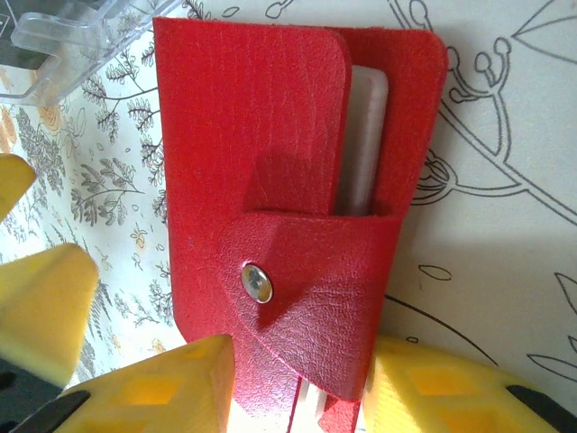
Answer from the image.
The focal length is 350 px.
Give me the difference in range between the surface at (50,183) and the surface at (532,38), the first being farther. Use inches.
7.5

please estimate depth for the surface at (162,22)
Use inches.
3.6

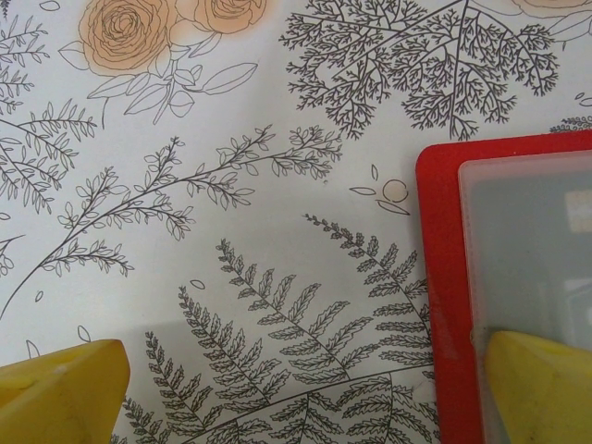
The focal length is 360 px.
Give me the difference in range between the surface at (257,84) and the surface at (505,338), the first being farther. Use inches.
1.4

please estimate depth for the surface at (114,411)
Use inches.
3.5

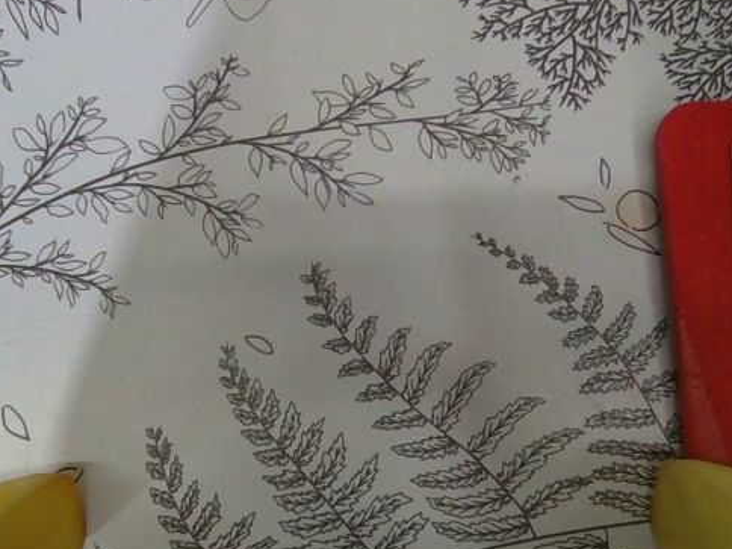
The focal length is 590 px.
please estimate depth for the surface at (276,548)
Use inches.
3.7

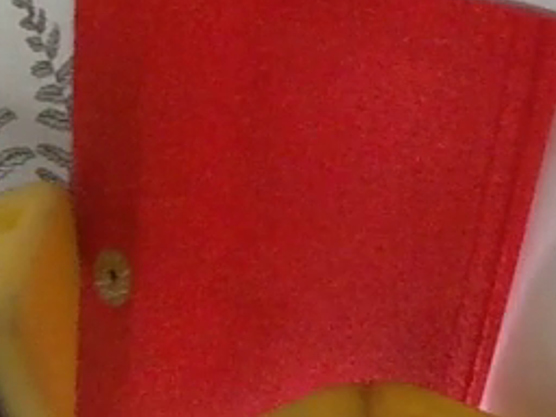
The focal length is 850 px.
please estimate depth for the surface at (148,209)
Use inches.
5.1

